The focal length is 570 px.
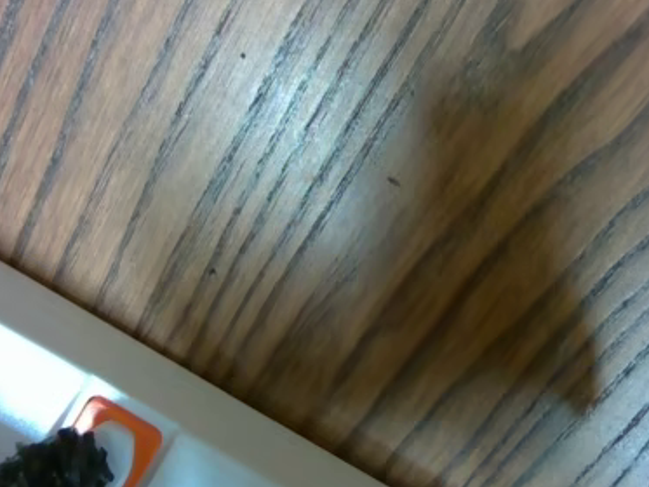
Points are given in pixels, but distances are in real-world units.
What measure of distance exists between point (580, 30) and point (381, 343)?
6.9 centimetres

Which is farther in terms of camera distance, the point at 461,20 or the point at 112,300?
the point at 112,300

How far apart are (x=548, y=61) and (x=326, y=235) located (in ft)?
0.17

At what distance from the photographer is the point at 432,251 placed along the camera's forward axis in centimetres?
10.8

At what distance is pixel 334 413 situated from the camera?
0.393 feet

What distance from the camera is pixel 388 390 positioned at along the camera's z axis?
116mm

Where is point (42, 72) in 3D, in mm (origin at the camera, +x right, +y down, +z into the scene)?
(-54, -33, 116)

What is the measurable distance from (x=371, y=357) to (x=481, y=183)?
0.04 metres

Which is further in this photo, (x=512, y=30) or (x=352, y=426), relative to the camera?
(x=352, y=426)

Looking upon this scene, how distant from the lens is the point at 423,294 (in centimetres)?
11.1

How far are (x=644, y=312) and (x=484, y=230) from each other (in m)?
0.04

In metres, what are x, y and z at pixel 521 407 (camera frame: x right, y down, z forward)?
(0.040, 0.034, 0.112)

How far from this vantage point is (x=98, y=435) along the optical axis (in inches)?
4.17

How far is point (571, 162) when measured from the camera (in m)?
0.10

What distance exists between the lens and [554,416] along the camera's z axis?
0.11m

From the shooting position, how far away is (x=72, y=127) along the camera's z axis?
117 mm

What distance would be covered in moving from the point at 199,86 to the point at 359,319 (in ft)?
0.18

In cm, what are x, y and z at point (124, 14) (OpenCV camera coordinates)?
(-3.7, -4.3, 11.0)

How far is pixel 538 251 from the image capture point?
0.10 m

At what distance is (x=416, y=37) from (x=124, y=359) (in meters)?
0.08
